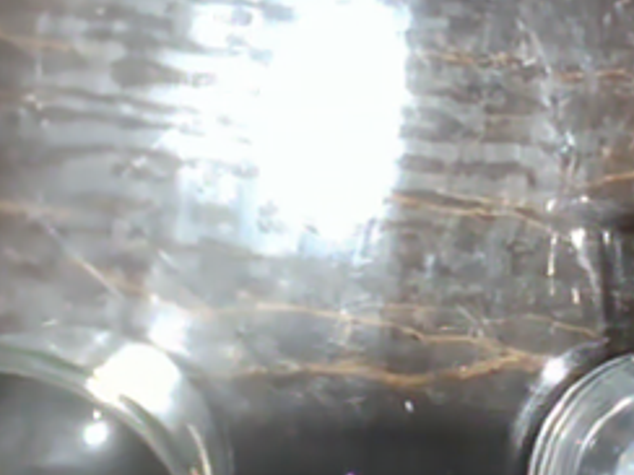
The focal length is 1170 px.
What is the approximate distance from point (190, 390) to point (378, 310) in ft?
0.169

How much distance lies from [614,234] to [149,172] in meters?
0.123

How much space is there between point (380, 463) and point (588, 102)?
112mm

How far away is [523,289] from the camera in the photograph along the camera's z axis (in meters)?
0.311

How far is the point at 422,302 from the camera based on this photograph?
0.309 meters

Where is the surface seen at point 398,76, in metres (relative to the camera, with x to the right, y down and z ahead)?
(0.021, -0.042, 0.310)

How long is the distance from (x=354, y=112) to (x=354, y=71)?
0.011m

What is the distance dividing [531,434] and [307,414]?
0.197ft

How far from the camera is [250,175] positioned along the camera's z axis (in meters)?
0.308

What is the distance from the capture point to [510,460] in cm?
30.9

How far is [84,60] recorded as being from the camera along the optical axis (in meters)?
0.307

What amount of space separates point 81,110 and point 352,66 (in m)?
0.068

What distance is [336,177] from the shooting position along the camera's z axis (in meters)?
0.309

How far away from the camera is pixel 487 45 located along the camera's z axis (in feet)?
1.022

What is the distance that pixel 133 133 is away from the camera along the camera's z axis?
0.307m

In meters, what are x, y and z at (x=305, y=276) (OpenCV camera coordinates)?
(-0.003, 0.010, 0.308)

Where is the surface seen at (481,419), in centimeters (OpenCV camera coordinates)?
(4.4, 4.9, 30.9)

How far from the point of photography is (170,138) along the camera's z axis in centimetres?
30.7
